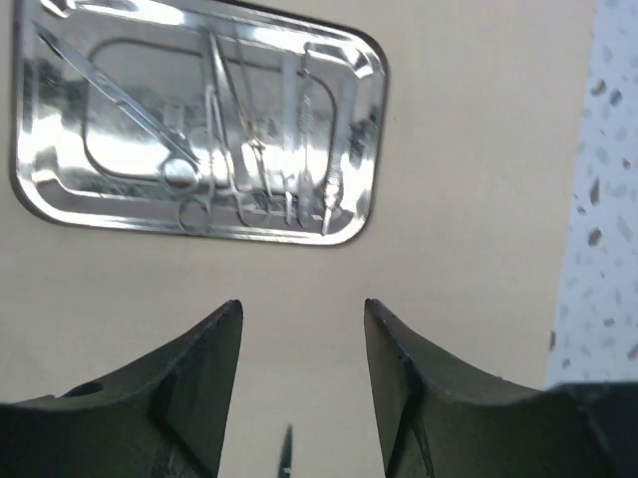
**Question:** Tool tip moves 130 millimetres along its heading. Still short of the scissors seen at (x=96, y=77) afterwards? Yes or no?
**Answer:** Yes

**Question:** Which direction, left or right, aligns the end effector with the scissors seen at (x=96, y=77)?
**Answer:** Left

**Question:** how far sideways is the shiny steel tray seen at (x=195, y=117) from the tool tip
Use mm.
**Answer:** Left: 81 millimetres

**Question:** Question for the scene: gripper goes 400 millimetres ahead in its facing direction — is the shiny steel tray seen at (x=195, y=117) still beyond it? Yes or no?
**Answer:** No

